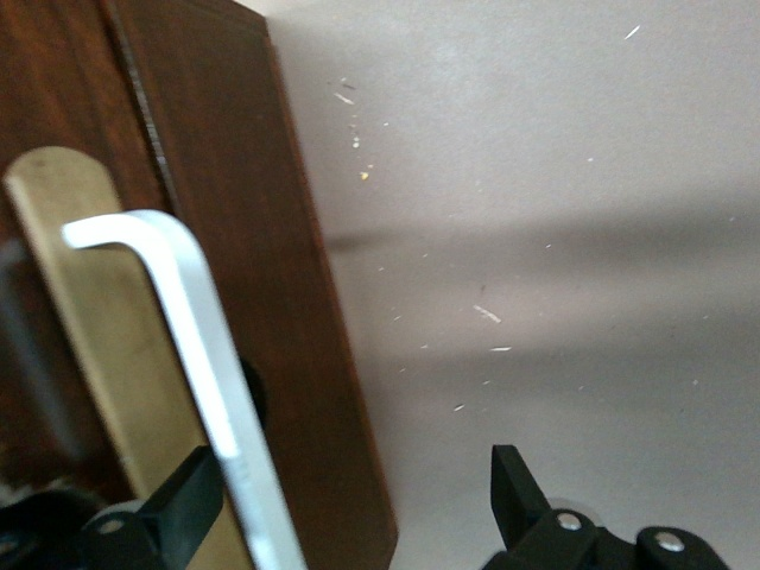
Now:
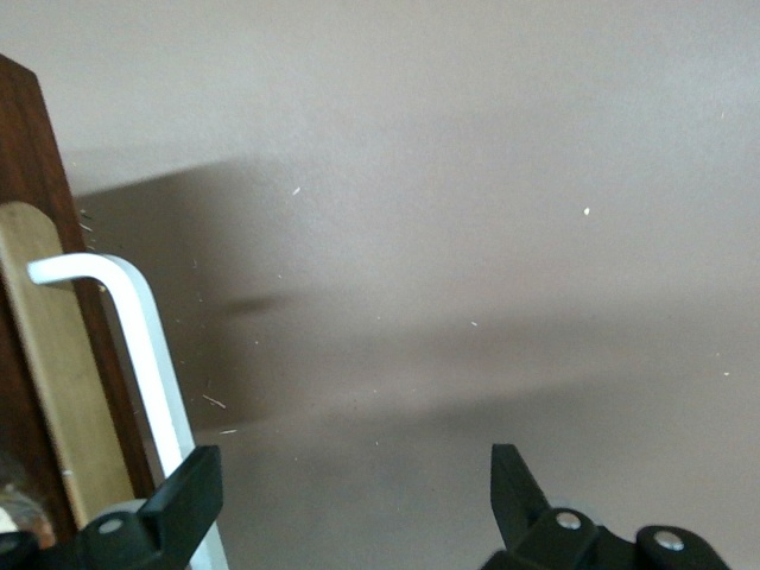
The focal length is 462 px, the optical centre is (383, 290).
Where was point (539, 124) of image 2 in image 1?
out of view
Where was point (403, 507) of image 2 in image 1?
[721, 459]
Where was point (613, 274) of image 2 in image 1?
out of view
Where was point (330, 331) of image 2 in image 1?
[657, 232]
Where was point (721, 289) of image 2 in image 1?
out of view
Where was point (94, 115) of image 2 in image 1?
out of view
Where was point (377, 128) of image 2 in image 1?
out of view
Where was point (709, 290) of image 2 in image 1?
out of view
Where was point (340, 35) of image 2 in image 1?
out of view
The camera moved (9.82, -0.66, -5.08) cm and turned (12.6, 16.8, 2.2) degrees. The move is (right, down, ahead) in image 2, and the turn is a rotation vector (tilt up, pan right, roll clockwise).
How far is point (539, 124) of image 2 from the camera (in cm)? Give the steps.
Same point in image 1: out of view, so can't triangulate
Depth by eye ≈ 29.3 cm
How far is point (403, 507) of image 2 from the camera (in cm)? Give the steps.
Same point in image 1: (721, 459)
Lens distortion: small
With the camera's turn undone = (721, 459) rotated by (-12.6, -16.8, -2.2) degrees = (574, 538)
Disparity in x = 574 − 403 = 171 px
Pixels from centre = 574 − 383 = 191 px
Depth = (focal length × move right − pixels from centre × move ahead) / disparity = (462 × 9.82 − 191 × (-5.08)) / 171 = (4536.84 − (-970.28)) / 171 = 5507.12 / 171 = 32.2 cm
